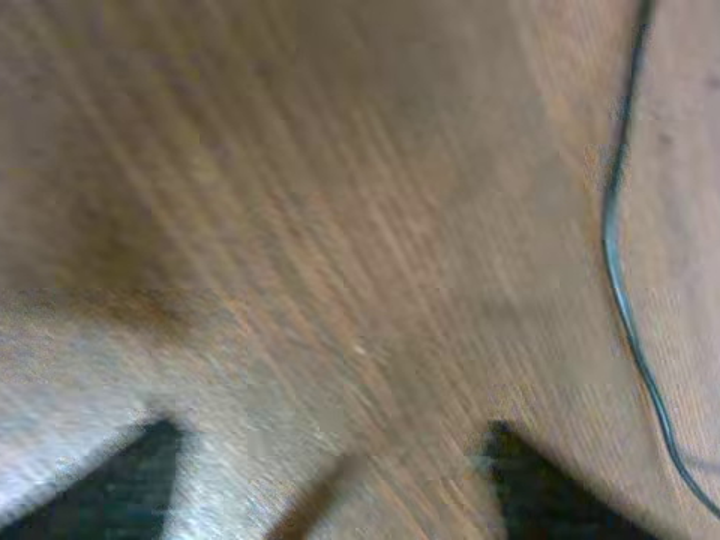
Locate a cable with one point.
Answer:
[615, 270]

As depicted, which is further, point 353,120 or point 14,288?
point 353,120

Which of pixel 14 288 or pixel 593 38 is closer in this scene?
pixel 14 288

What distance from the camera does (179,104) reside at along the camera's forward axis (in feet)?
0.324

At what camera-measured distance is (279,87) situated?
107 mm

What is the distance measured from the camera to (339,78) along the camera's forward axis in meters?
0.113

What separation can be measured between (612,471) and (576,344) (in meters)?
0.069

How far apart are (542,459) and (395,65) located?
0.301ft

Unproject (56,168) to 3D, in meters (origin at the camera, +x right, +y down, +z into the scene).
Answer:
(-0.059, -0.020, 0.092)

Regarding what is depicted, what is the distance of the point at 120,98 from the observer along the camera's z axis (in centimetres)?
9.4

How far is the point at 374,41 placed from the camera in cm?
11.4

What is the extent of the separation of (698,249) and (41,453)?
0.223m

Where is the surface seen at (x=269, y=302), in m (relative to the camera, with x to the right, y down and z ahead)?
(-0.022, 0.008, 0.118)

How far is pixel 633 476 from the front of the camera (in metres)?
0.209

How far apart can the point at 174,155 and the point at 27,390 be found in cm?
5.8

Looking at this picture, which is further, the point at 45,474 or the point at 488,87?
the point at 488,87

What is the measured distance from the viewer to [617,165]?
6.30 inches

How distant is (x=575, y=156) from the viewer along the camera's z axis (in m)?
0.151
